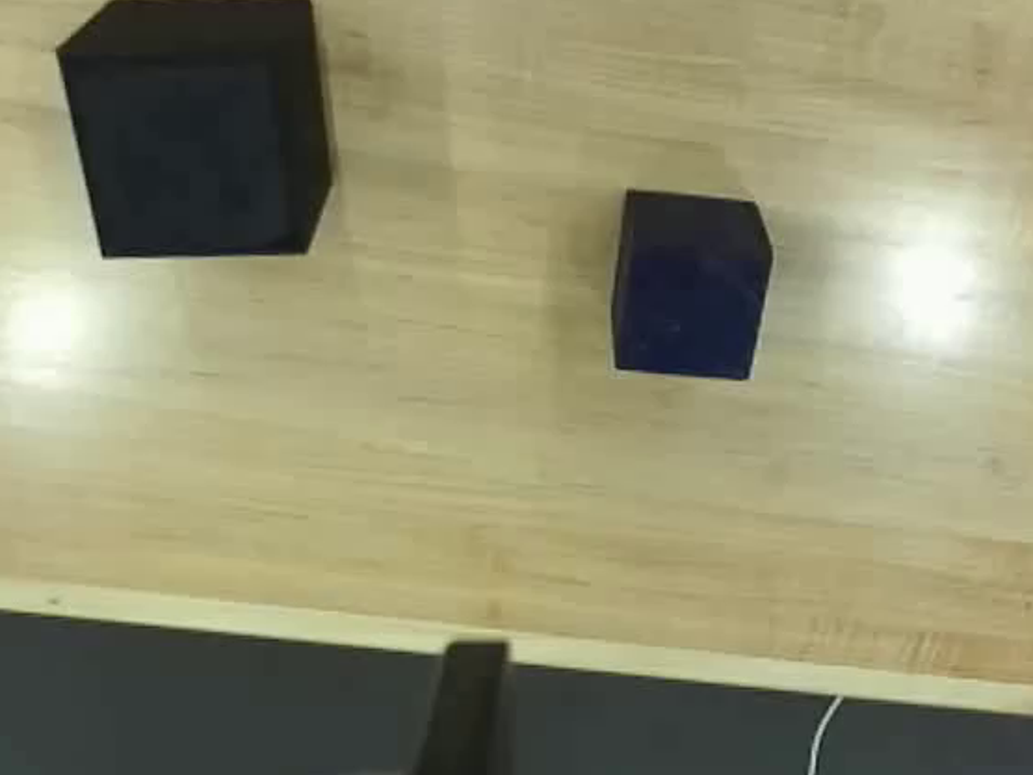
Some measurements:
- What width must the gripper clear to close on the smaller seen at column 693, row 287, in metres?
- 0.052 metres, roughly.
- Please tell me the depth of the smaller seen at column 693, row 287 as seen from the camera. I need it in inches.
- Its depth is about 18.4 inches.
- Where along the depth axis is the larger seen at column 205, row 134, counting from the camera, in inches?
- The larger seen at column 205, row 134 sits about 16.4 inches away.
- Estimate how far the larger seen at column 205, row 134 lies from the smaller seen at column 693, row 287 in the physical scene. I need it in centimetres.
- Looks like 16.4 centimetres.
